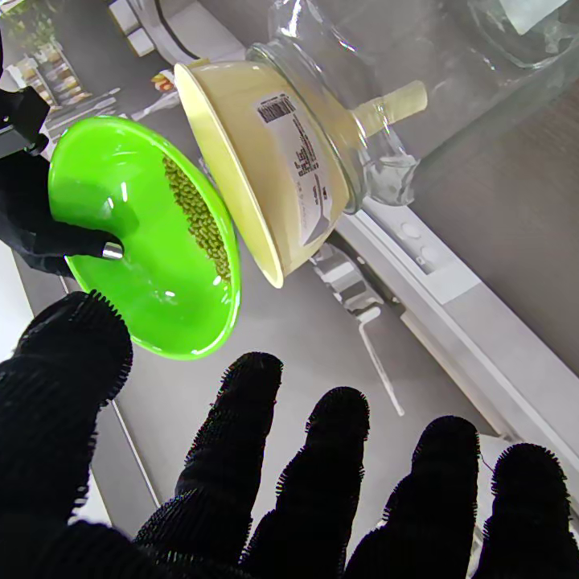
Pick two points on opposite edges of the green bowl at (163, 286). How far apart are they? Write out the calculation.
Actual size: about 16.8 cm
Edges: (58, 142), (233, 325)
Apparent size = sqrt((233 - 58)^2 + (325 - 142)^2) = 253 px
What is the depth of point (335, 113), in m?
0.190
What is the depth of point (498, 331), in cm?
47.5
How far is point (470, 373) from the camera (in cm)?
46.2
